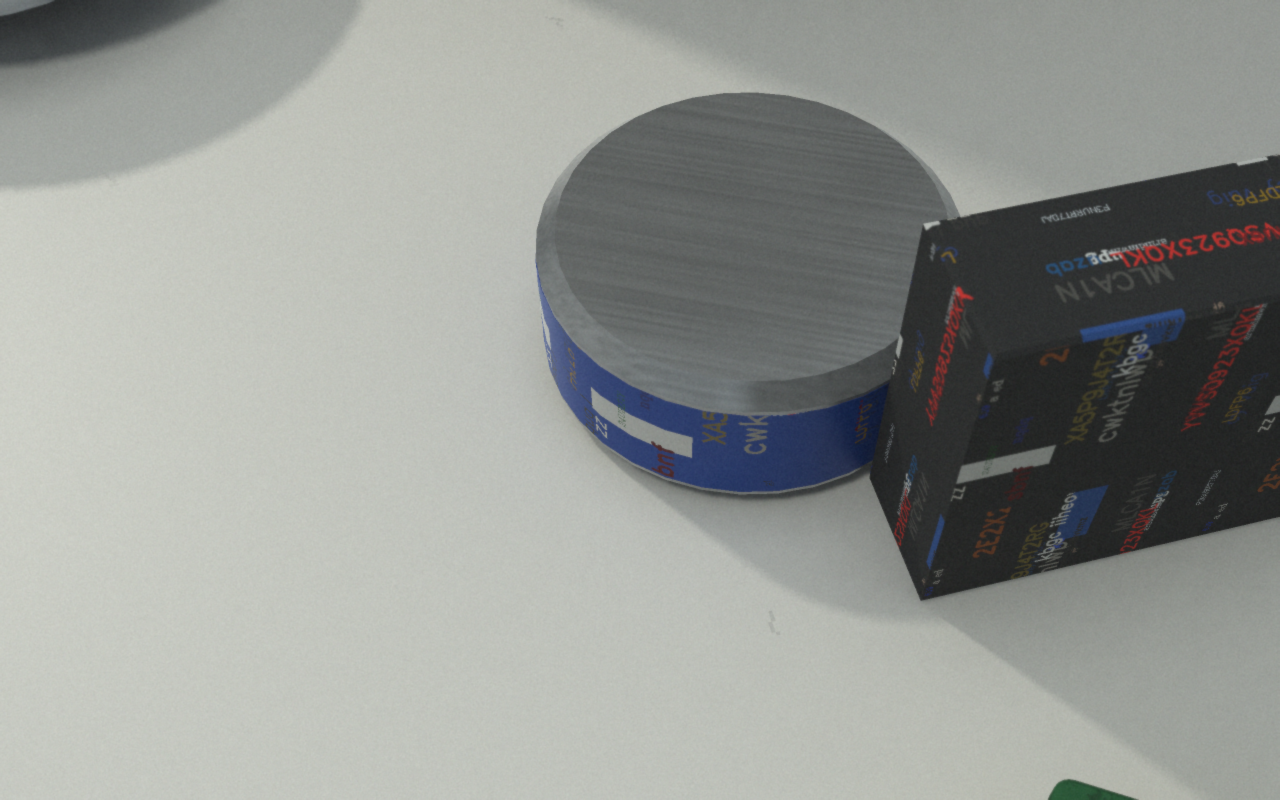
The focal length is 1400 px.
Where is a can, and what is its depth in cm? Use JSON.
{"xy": [734, 287], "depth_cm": 26.4}
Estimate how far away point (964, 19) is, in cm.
36.4
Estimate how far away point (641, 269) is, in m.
0.27
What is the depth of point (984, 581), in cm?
26.2
